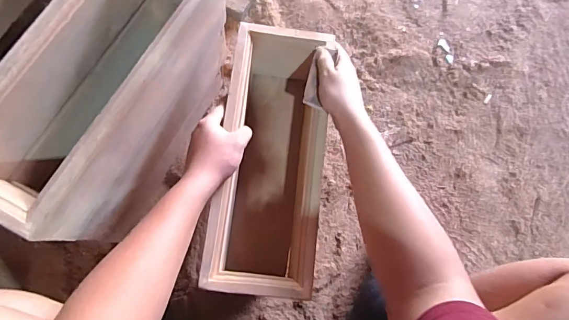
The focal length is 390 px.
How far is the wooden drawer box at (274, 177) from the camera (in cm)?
61.5
